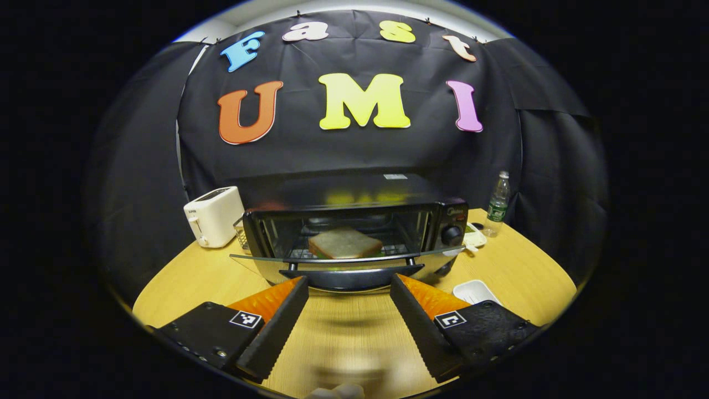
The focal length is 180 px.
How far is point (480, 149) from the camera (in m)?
0.575
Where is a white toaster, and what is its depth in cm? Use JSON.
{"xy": [215, 216], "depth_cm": 37.1}
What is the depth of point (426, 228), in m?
0.239
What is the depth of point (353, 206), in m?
0.216
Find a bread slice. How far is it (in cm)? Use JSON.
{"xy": [344, 243], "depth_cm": 30.1}
